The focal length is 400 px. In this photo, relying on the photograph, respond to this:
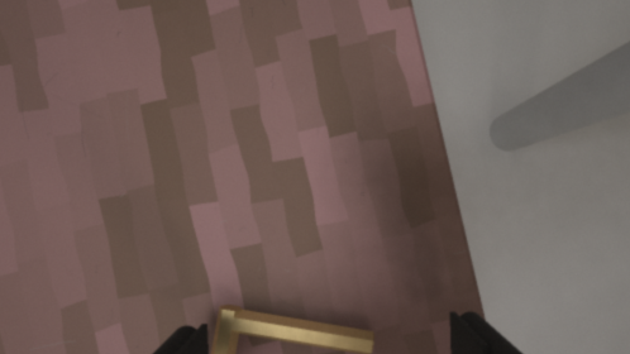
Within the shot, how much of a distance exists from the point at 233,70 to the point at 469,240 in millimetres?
869

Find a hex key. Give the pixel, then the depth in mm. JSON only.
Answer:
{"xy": [280, 329], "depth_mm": 155}

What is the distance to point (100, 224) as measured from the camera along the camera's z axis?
0.560ft

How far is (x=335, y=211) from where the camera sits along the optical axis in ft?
0.541

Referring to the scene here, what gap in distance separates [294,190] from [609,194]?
1023 mm

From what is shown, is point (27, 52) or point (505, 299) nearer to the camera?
point (27, 52)

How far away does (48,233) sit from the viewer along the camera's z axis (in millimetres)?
172

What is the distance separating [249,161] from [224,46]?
0.162 ft

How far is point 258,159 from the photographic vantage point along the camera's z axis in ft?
0.553

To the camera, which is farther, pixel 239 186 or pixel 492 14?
pixel 492 14

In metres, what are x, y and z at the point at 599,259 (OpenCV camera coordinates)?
(0.671, 0.196, 0.895)

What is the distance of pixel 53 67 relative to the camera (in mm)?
177

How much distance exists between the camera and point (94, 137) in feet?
0.570

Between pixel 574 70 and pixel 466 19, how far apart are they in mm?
288

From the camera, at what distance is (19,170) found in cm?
17.5

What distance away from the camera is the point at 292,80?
170 mm

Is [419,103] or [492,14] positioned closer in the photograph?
[419,103]

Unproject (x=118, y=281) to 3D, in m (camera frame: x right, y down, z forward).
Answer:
(-0.080, 0.043, 0.168)
